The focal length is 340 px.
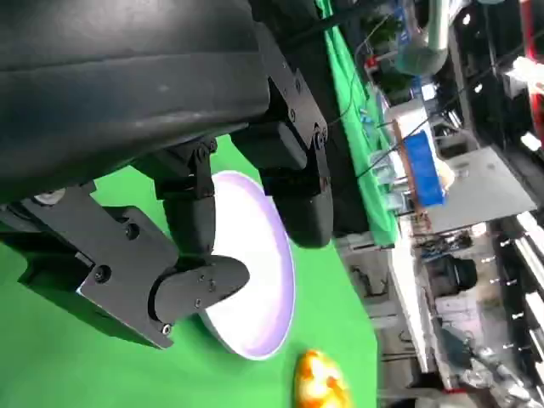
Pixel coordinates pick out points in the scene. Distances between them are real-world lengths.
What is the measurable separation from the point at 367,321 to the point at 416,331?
0.583 meters

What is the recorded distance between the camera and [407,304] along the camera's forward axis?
4.095 ft

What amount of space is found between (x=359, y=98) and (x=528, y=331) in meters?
3.934

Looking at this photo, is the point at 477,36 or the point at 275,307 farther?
the point at 477,36

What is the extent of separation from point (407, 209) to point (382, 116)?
576mm

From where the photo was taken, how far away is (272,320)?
0.385 meters

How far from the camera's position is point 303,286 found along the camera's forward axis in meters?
0.531

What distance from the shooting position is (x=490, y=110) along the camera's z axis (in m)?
3.951

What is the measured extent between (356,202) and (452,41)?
3704 millimetres

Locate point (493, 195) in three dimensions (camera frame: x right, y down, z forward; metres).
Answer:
(0.929, -0.040, 1.422)

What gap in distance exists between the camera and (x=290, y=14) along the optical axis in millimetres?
782

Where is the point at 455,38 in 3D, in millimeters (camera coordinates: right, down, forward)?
(1993, -1869, 3696)

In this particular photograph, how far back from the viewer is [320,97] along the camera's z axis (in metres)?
0.866

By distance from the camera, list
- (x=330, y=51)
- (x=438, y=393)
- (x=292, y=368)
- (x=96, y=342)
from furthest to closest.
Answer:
(x=438, y=393)
(x=330, y=51)
(x=292, y=368)
(x=96, y=342)

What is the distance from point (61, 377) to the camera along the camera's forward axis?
18.4 cm

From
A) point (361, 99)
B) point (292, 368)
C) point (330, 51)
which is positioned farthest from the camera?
point (361, 99)

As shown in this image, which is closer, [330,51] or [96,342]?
[96,342]

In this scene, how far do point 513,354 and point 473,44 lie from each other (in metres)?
3.417

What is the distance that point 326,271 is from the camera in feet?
2.157

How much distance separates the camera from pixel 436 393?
243.5 cm

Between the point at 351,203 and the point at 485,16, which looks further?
the point at 485,16

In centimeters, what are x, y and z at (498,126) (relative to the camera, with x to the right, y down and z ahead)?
(265.4, -95.1, 396.3)

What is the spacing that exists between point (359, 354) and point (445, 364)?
2170 mm
